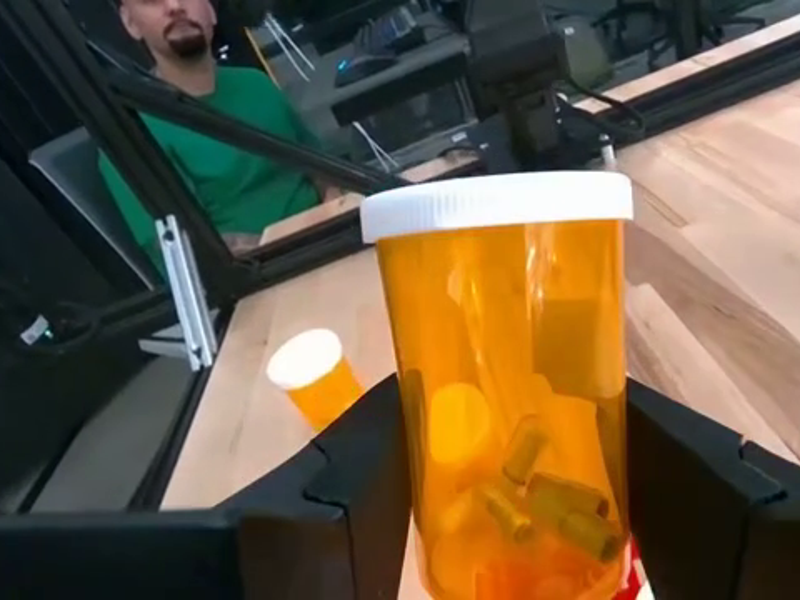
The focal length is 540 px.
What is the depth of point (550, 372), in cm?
7.8
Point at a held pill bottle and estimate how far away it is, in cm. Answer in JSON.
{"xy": [507, 400], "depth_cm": 7.8}
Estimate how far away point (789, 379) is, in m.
0.27
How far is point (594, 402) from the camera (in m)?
0.08
